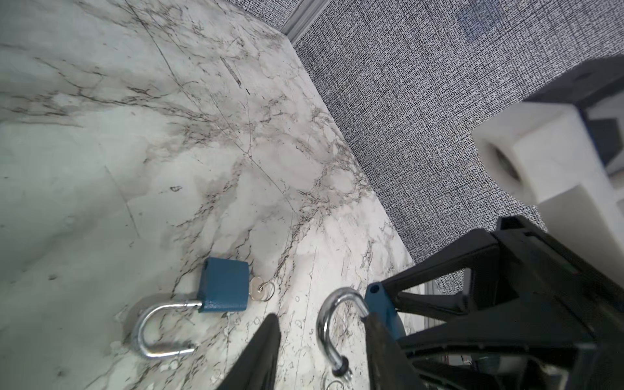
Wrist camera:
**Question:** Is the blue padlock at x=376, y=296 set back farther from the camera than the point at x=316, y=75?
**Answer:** no

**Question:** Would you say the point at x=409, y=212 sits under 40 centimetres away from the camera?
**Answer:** no

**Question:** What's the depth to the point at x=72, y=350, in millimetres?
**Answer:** The depth is 112 millimetres.

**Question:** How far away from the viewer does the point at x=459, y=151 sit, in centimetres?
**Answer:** Its depth is about 53.5 centimetres.

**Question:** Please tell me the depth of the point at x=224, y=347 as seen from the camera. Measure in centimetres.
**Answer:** I'd estimate 16.4 centimetres.

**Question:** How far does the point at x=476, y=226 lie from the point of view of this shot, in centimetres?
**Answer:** Approximately 56.9 centimetres.

